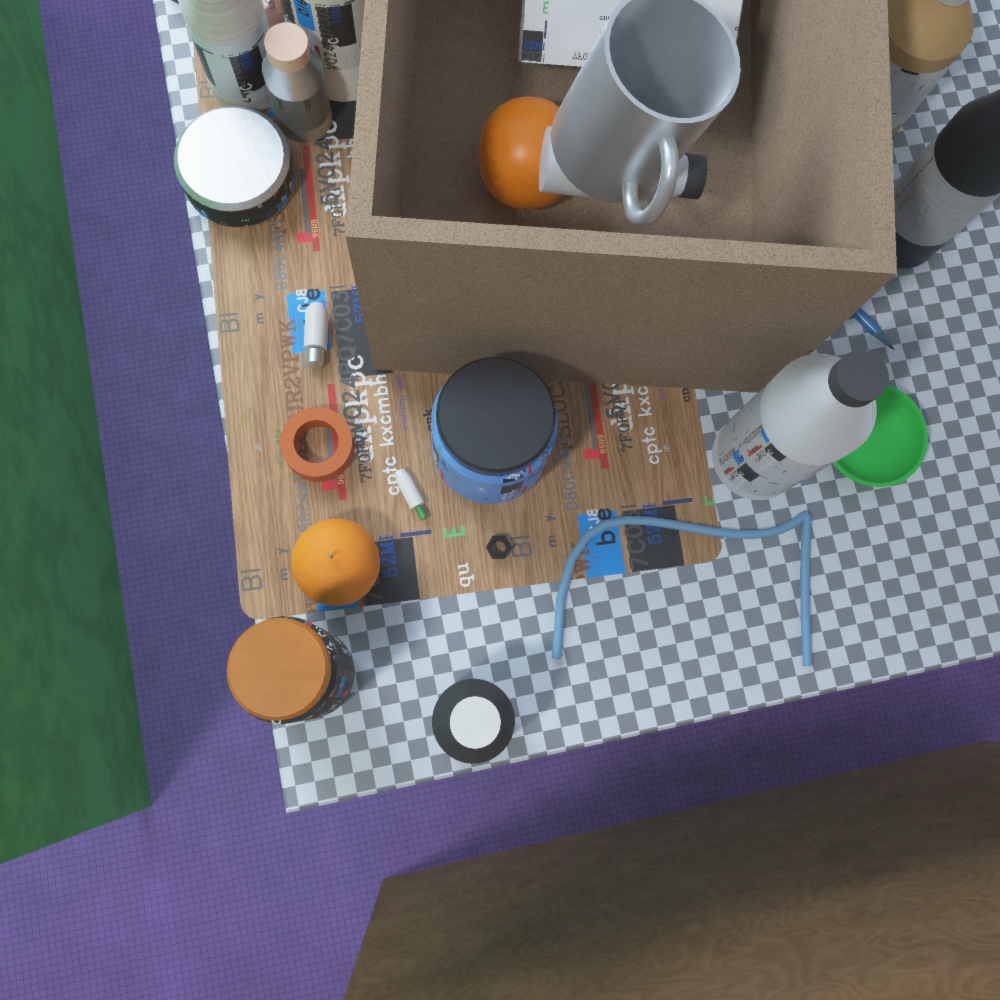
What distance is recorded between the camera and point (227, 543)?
1450 millimetres

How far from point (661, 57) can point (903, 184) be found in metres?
0.220

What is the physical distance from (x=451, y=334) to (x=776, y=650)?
1.069 ft

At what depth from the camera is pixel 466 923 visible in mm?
1005

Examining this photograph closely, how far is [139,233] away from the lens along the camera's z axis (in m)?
1.534

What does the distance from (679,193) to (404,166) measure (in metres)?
0.216

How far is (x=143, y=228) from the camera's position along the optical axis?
1.536m

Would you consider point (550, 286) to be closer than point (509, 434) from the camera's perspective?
Yes

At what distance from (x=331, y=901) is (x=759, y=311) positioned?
1085mm

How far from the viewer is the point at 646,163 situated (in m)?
0.603

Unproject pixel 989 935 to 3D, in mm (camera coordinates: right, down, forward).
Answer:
(326, 290, 658)

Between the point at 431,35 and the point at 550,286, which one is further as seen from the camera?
the point at 431,35

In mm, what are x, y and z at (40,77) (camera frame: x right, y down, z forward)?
(-709, -652, 1527)

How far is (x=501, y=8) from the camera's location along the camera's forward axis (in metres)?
0.804

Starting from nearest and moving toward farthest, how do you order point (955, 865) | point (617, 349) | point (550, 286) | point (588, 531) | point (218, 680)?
point (550, 286), point (617, 349), point (588, 531), point (955, 865), point (218, 680)

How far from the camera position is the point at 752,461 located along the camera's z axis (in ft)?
2.200

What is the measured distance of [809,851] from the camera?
3.282 feet
